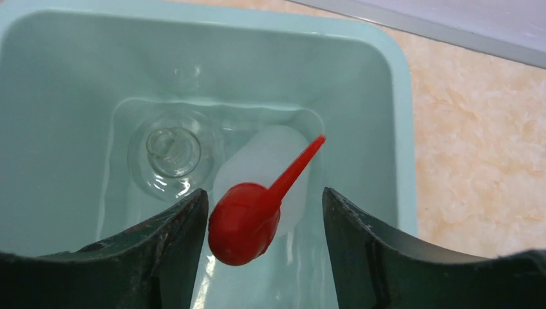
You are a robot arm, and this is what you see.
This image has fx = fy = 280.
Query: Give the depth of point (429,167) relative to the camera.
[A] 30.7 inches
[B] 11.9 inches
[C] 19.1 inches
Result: [B]
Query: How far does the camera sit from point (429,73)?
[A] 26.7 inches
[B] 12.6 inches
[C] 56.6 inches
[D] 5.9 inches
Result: [B]
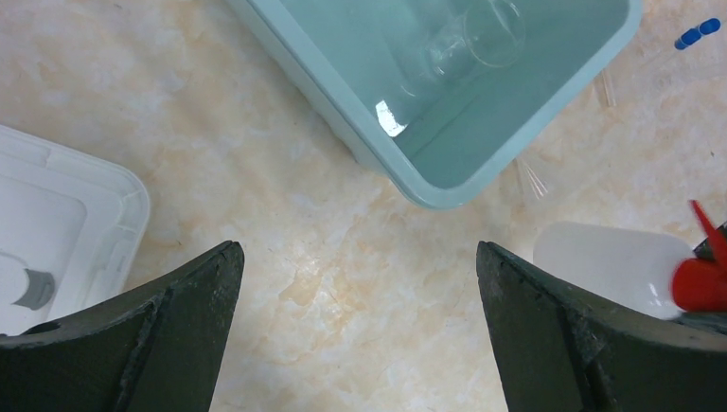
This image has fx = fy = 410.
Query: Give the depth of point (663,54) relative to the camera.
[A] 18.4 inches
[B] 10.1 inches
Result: [A]
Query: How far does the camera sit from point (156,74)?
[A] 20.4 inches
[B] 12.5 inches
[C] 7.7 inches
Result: [B]
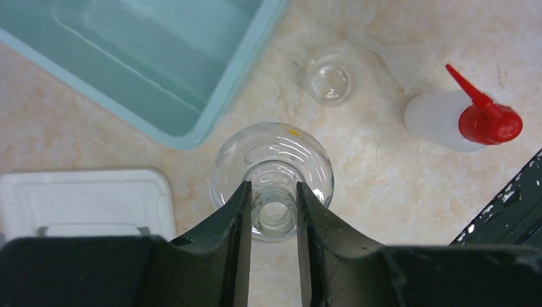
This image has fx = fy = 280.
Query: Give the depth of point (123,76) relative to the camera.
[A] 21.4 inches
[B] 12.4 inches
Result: [B]
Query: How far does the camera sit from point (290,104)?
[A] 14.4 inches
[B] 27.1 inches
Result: [A]
